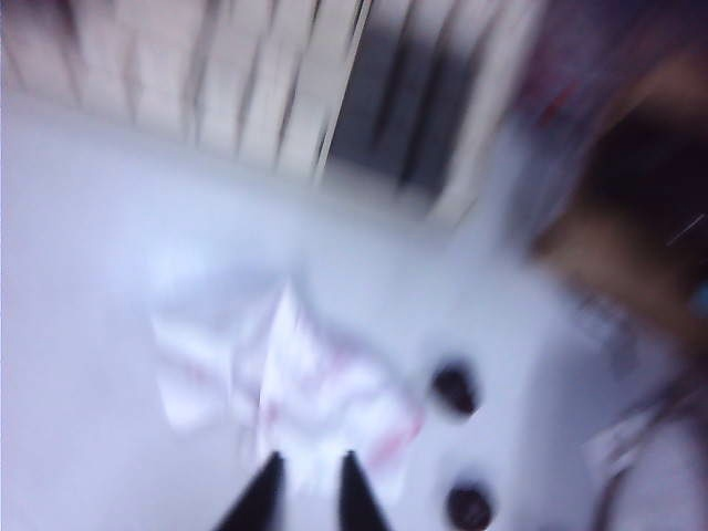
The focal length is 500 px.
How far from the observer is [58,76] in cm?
22.3

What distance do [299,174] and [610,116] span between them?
7.50 inches

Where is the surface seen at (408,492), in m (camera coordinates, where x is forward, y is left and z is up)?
(0.287, -0.028, -0.130)

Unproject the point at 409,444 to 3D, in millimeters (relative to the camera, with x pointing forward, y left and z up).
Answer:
(291, -29, -104)

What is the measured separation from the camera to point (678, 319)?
323mm

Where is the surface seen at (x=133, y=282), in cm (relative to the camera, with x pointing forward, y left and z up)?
(25.7, 11.6, -1.0)

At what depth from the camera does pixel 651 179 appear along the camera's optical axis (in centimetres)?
27.4

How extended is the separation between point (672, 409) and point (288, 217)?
0.269 m

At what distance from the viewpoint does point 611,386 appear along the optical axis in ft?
1.094

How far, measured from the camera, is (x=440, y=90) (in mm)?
263

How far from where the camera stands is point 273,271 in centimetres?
27.8

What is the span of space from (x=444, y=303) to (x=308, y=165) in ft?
0.391

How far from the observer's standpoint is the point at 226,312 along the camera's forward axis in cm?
26.9

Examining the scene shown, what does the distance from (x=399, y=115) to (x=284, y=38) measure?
6.8 cm

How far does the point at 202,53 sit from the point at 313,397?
0.184 metres

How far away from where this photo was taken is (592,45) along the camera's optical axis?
0.980 ft

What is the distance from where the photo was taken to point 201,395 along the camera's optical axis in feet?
0.858

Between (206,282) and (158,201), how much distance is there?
4.9 centimetres
